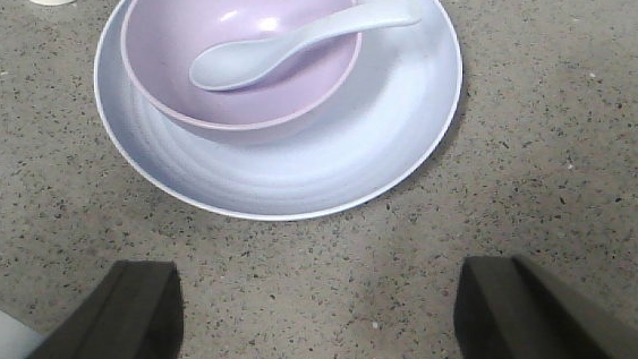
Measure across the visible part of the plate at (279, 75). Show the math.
Actual size: about 22.2 cm
Endpoints: (94, 75), (461, 75)
Size in pixels = 461 - 94 = 367 px
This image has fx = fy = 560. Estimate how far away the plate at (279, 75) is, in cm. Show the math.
Distance = focal length * actual size / size in pixels = 560 * 22.2 / 367 = 33.9 cm
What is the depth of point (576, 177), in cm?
34.1
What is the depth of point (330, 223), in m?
0.32
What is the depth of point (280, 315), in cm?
29.8
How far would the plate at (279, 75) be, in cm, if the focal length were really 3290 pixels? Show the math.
Distance = focal length * actual size / size in pixels = 3290 * 22.2 / 367 = 199.0 cm
